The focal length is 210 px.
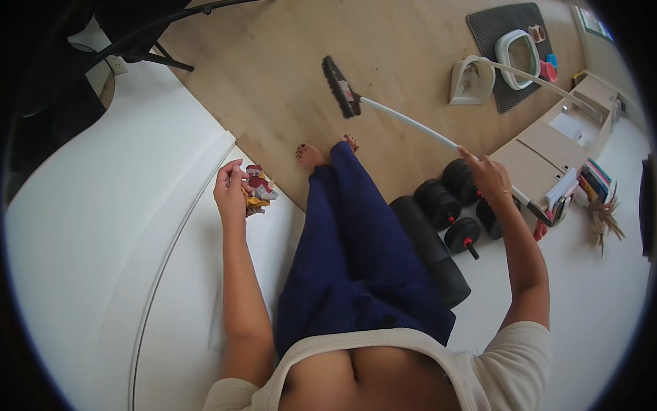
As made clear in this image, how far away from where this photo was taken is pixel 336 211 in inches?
24.09

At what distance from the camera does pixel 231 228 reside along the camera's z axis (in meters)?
0.329

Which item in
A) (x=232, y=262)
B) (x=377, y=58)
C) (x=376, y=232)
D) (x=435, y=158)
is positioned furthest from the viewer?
(x=435, y=158)

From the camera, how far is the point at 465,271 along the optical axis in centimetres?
71.1

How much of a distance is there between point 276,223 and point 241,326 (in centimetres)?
50.8

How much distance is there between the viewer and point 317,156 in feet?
2.902

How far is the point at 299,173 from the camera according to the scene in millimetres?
960

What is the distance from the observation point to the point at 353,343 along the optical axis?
0.204 m

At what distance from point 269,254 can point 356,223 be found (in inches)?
11.78

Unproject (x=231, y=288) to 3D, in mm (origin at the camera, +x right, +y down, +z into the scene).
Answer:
(-164, 140, 314)

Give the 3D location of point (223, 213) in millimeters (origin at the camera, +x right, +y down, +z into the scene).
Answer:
(-179, 13, 333)

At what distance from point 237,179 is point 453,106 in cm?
98.4

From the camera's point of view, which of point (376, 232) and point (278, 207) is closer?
point (376, 232)

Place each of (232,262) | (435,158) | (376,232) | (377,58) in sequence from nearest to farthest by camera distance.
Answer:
(232,262) → (376,232) → (377,58) → (435,158)

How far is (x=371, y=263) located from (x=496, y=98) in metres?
1.135

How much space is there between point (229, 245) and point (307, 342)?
206 mm

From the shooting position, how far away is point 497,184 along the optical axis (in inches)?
12.51

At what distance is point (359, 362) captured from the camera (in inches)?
7.83

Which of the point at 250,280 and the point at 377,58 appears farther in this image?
the point at 377,58

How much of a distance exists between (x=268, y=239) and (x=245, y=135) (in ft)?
1.480

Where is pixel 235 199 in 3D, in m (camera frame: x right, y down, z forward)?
(-0.158, -0.011, 0.337)

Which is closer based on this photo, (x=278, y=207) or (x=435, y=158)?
(x=278, y=207)

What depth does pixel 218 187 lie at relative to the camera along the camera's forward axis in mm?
341
